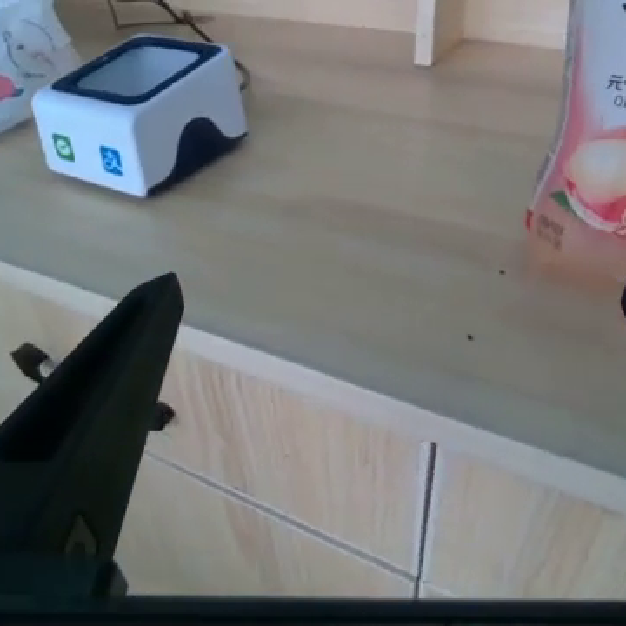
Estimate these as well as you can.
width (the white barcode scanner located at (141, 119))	14.3 centimeters
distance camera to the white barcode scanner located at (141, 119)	34.1 centimeters
